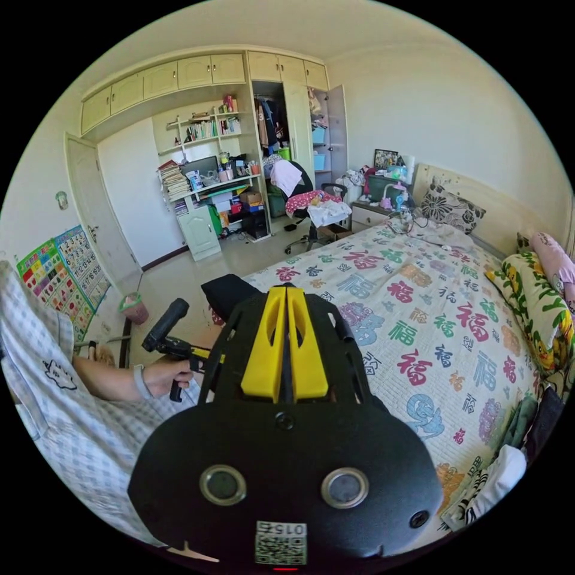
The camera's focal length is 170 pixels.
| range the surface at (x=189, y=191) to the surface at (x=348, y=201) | 2.02 meters |
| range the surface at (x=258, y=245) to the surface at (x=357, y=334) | 2.07 meters |
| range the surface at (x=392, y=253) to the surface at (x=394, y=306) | 0.52 meters |
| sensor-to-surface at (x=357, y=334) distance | 0.58 meters |
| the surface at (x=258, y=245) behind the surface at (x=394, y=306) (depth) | 1.69 meters |
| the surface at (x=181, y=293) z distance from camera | 1.74 meters |
